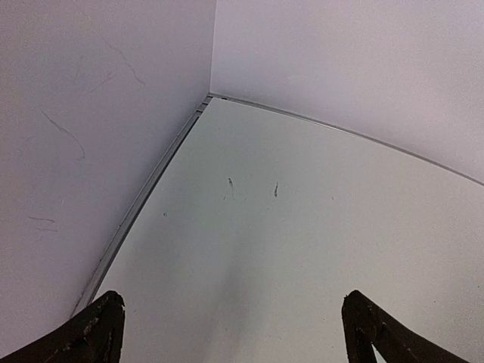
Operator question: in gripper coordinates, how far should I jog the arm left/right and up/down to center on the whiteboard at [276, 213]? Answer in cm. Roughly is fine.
right: 5, down: 9
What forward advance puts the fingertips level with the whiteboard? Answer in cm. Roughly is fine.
21
